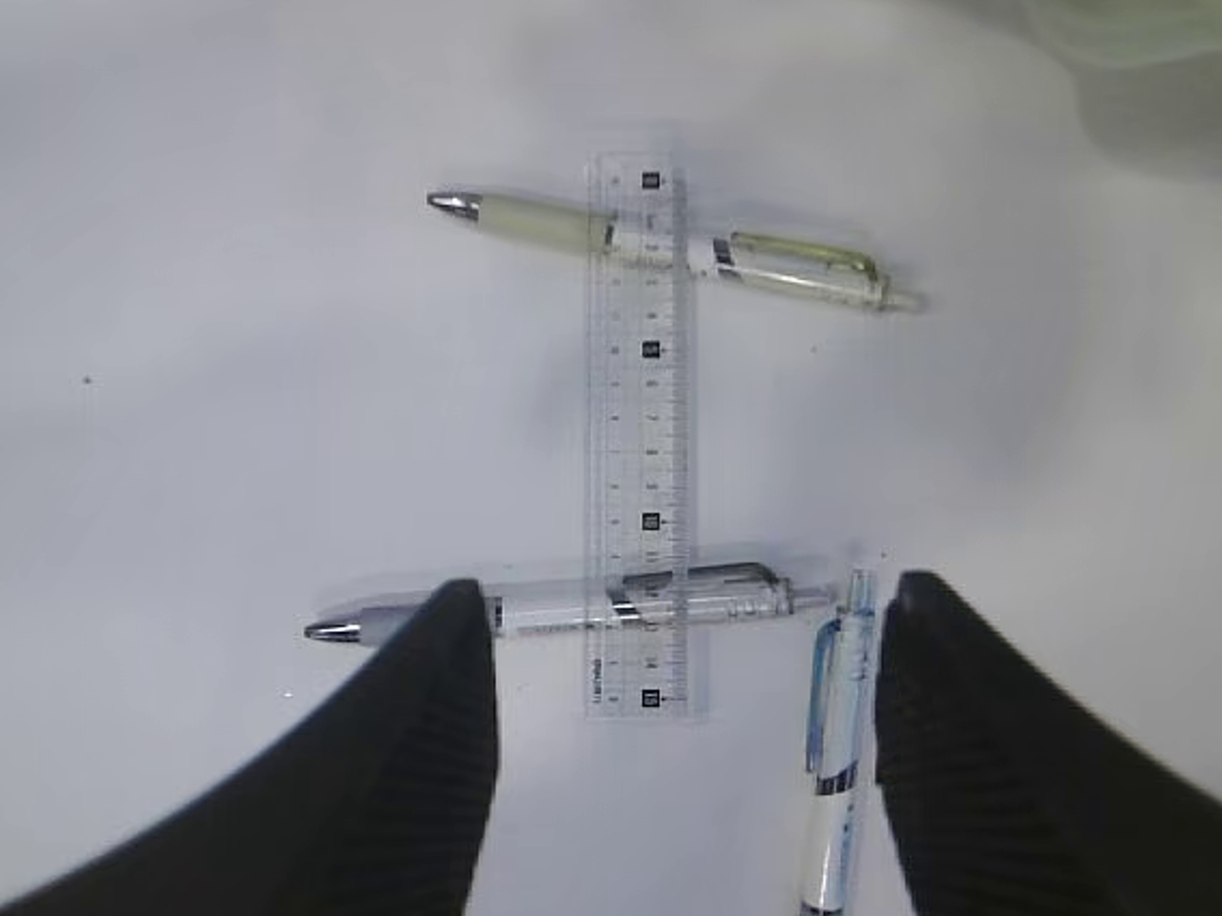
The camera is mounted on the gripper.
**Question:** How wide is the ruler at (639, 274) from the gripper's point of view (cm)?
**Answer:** 3.0

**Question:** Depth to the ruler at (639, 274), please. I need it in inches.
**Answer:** 12.5

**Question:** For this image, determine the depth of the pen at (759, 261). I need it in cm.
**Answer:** 31.4

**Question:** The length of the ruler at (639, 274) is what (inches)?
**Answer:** 6.6

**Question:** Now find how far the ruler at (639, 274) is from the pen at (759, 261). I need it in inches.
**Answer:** 1.4

